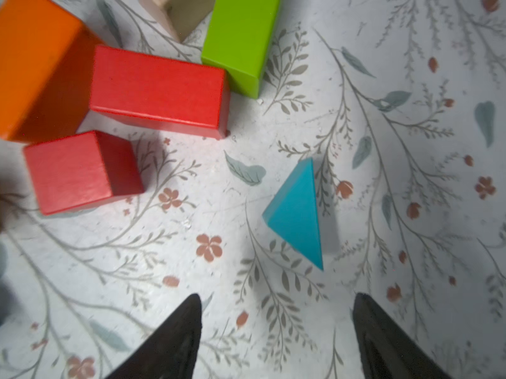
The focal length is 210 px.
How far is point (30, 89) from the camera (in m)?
0.094
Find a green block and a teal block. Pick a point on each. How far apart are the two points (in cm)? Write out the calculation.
Green block: at (241, 28), depth ~ 10.4 cm
Teal block: at (291, 212), depth ~ 10.8 cm
Difference across the image ~ 8.8 cm
Depth difference = 10.8 - 10.4 = 0.4 cm
Distance = sqrt(difference across the image**2 + depth difference**2) = sqrt(8.8**2 + 0.4**2) = 8.8 cm
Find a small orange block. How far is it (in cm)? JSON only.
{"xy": [40, 44], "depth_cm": 9.4}
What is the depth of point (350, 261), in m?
0.145
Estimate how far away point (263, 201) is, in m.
0.136
